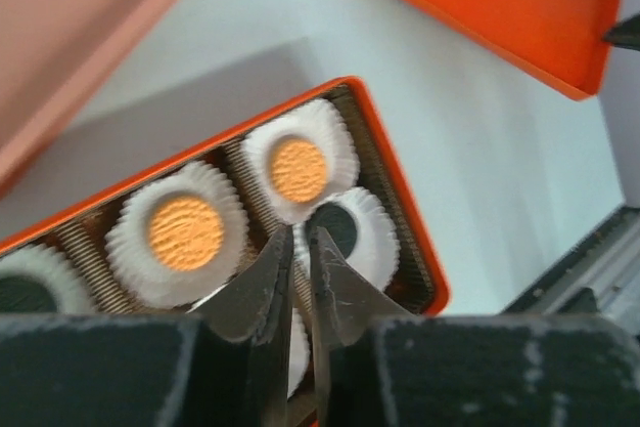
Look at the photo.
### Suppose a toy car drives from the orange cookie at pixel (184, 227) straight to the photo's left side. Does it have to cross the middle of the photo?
no

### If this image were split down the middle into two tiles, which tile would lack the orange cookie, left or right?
right

